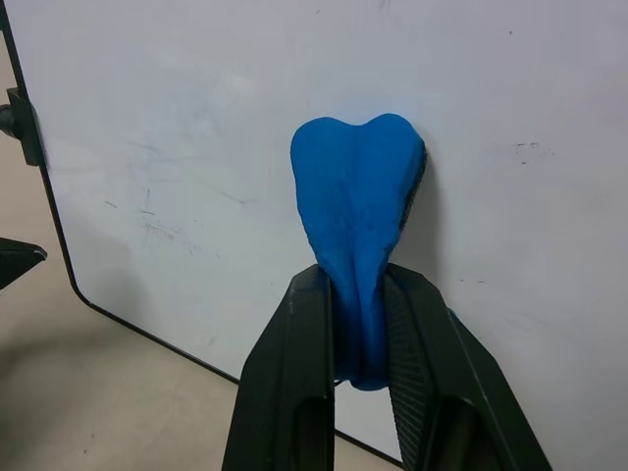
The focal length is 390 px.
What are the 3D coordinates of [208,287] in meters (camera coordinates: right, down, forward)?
(-0.046, 0.024, 0.177)

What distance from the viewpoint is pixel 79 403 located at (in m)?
0.192

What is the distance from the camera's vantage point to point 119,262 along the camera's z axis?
0.195 meters

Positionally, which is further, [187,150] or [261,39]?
[187,150]

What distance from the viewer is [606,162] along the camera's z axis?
0.289 ft

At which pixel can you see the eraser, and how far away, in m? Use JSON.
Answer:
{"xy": [359, 210], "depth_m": 0.097}

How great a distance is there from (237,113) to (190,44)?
2.4 centimetres

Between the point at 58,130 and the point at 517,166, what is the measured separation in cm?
17.2

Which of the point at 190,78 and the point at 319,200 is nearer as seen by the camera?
the point at 319,200

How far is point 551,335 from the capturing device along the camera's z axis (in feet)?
0.381

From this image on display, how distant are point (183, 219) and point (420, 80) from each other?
10.7 centimetres

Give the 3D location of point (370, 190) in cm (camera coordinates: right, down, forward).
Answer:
(1.6, -1.1, 9.8)

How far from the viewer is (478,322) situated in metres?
0.125

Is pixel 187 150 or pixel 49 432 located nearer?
pixel 187 150

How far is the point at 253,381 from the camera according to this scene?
6.4 centimetres

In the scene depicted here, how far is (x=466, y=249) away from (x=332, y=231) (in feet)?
0.147

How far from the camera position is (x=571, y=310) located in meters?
0.110

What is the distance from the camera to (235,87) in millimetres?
119
